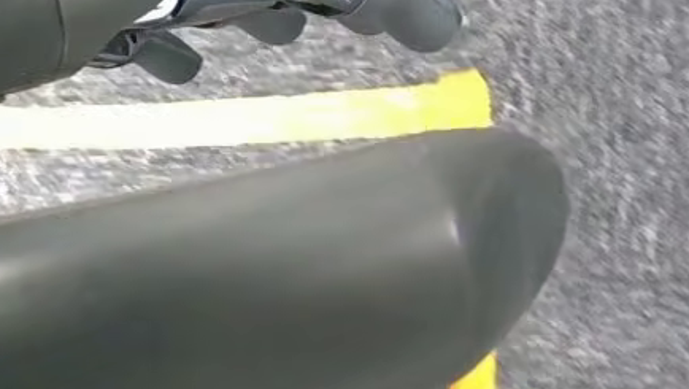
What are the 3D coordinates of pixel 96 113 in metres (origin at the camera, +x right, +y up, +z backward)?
(-0.266, 0.087, -0.714)

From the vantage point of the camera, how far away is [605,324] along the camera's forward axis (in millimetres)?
687

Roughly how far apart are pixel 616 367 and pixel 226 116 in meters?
0.46

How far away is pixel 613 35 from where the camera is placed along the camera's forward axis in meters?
0.68

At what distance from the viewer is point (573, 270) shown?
0.69 m

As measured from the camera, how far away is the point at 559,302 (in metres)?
0.69

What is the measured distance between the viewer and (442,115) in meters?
0.70

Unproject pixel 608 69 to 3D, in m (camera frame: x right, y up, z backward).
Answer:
(0.252, 0.121, -0.679)

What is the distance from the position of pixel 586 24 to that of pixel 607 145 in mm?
118

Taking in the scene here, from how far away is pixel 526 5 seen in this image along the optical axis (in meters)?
0.68

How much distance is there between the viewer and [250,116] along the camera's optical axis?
711 millimetres

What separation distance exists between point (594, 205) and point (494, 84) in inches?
6.01

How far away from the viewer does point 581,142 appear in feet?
2.25

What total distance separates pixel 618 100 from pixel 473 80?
138mm

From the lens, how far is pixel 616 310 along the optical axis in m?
0.69

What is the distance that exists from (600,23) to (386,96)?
0.704 ft

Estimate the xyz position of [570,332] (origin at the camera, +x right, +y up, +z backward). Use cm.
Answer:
(22.1, -13.6, -69.1)

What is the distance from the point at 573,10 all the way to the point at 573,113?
9.9 cm
